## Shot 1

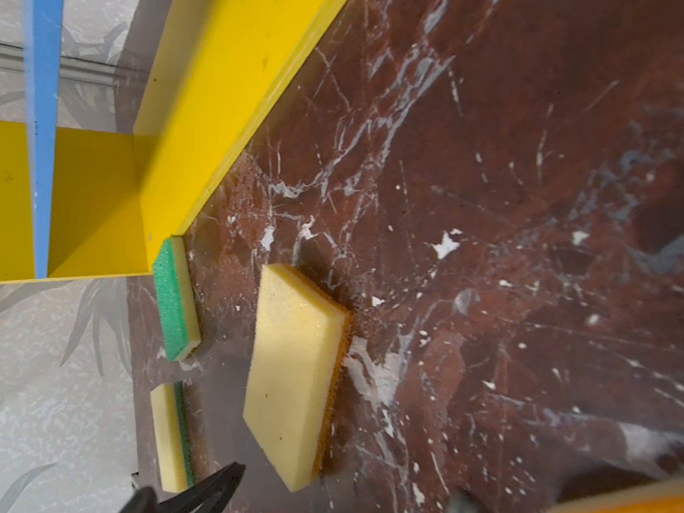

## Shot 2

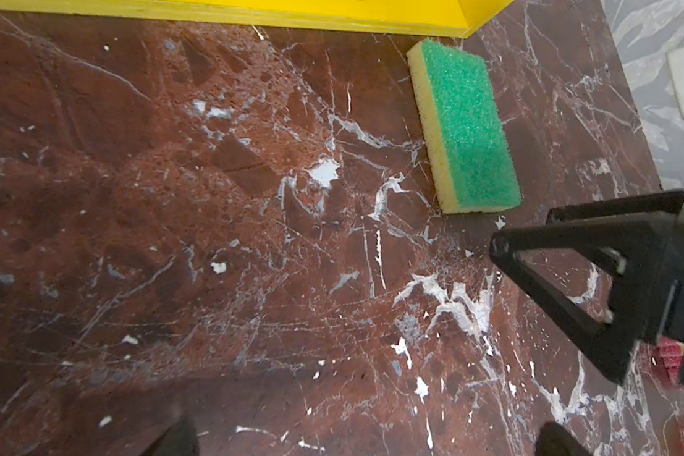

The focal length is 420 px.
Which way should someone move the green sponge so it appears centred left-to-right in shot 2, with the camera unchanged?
Left
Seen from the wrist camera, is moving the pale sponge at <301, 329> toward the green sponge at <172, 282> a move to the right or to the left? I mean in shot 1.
Left
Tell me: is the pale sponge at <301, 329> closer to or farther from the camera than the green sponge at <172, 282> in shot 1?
Closer
